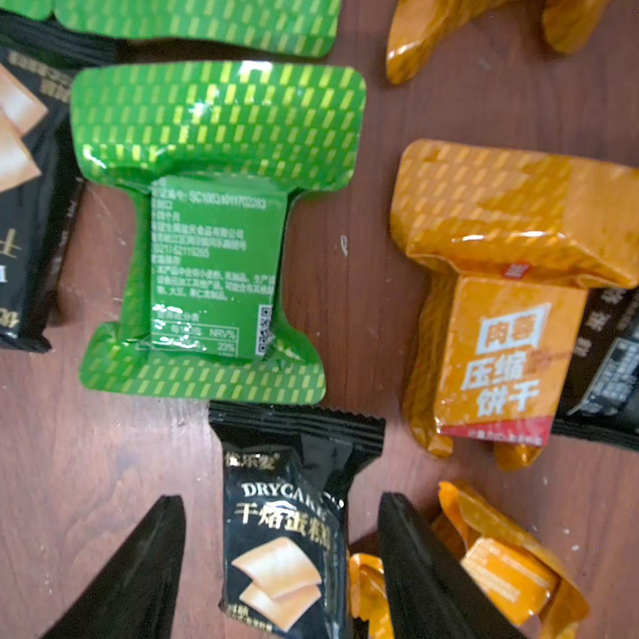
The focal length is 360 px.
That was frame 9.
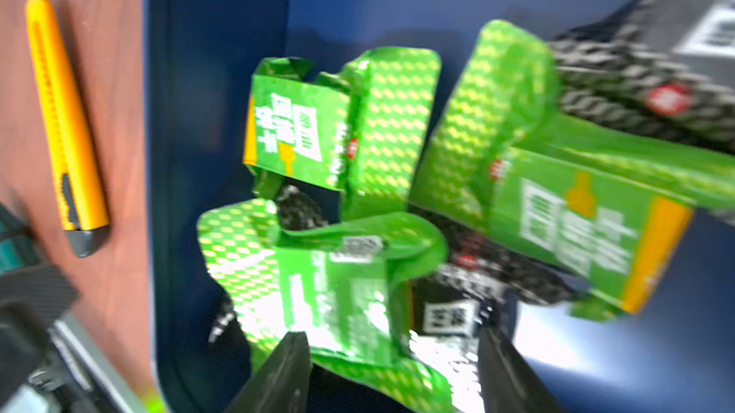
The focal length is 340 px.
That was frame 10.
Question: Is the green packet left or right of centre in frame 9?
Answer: Left.

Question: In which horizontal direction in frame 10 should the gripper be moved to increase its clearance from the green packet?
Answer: Left.

